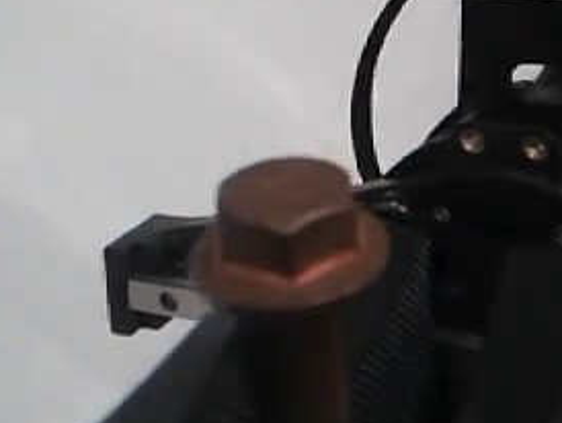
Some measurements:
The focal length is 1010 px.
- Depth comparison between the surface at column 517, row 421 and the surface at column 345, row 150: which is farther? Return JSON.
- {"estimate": "surface at column 345, row 150"}
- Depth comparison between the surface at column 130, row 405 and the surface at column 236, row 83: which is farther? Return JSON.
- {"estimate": "surface at column 236, row 83"}
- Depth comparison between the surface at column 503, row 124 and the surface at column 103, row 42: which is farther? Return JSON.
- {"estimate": "surface at column 103, row 42"}
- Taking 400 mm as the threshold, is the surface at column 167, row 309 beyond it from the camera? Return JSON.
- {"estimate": false}
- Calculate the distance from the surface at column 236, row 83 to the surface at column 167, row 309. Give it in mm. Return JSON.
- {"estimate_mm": 478}
